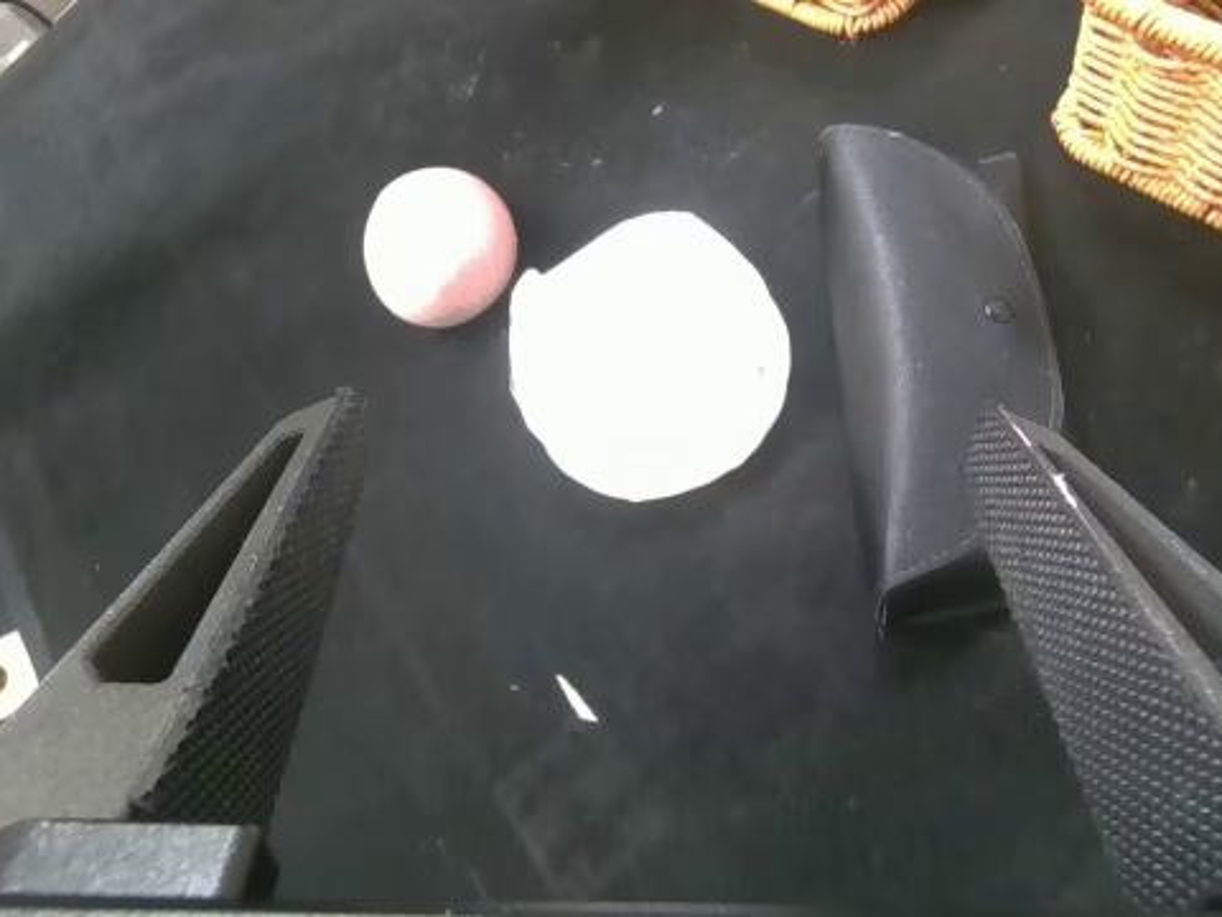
Question: What gripper opening do I need for the bun @ (441, 248) in cm?
Answer: 6.6 cm

Question: How far from the camera would you say the bun @ (441, 248) is in cm?
Answer: 34.5 cm

